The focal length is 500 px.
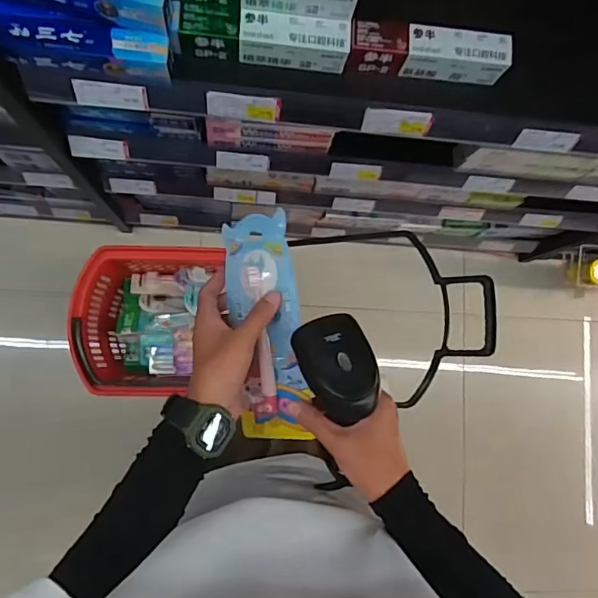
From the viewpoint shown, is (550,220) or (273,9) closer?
(273,9)

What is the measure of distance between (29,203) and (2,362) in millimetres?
596

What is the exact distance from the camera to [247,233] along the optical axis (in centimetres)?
51.0

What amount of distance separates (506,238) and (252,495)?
46.06 inches

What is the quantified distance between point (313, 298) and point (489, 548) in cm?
92.5

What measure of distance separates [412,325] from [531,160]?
2.528 feet

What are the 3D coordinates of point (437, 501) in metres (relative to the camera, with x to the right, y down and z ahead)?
(0.406, 0.592, 1.472)

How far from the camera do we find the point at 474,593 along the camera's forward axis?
0.396 metres

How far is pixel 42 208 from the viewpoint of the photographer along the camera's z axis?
51.34 inches

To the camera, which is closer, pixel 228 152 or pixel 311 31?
pixel 311 31

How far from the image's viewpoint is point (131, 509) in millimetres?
415

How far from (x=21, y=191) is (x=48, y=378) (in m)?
0.709

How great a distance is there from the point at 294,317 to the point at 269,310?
0.083 ft

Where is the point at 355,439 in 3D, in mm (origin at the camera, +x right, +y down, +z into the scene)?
(48, 120, 431)

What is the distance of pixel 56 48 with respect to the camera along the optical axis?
631mm

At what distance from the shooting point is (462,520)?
57.82 inches

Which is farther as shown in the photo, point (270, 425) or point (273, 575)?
point (270, 425)

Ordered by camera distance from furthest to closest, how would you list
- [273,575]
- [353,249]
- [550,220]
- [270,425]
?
[353,249]
[550,220]
[270,425]
[273,575]

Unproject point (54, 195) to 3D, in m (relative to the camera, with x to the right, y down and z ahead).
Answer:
(-0.606, -0.256, 1.247)

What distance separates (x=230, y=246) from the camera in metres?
0.512

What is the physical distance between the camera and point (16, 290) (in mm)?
2062

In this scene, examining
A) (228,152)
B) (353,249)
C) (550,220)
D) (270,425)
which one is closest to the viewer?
(270,425)

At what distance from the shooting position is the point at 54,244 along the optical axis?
6.932 ft
